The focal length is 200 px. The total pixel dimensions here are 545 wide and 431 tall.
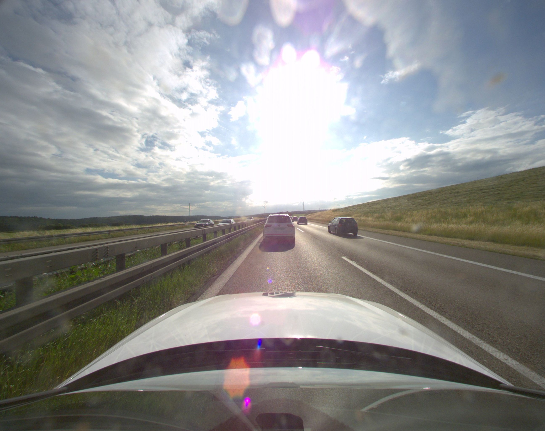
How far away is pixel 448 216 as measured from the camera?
81.8ft

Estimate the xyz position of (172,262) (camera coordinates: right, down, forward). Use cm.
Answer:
(-227, 105, 445)

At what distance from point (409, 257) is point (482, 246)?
5295 millimetres

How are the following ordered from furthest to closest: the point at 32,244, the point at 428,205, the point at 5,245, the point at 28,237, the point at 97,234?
the point at 428,205 > the point at 97,234 > the point at 28,237 > the point at 32,244 > the point at 5,245

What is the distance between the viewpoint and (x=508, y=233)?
37.7 ft

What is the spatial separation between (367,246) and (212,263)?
7.25 m

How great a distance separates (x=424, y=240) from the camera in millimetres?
12810

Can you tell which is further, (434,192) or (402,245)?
(434,192)

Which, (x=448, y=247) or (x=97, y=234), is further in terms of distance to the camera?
(x=97, y=234)

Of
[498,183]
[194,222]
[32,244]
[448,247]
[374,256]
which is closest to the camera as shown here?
[374,256]

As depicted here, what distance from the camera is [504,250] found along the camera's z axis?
334 inches

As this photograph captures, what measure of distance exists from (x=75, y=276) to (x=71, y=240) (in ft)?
59.4

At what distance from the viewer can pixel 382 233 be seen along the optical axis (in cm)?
1729

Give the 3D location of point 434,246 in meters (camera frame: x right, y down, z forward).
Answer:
(7.90, 1.56, 10.16)

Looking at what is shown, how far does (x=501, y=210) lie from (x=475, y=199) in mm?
19213

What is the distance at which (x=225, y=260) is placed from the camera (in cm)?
716

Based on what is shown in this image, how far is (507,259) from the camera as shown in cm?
696

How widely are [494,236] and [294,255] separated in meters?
12.7

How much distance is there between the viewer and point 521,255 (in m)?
7.73

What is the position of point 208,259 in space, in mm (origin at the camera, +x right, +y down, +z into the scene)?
(-2027, 1337, 6081)

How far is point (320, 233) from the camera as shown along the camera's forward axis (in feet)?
59.1

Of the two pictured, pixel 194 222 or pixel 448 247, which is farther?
pixel 194 222

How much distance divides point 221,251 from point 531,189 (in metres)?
51.1
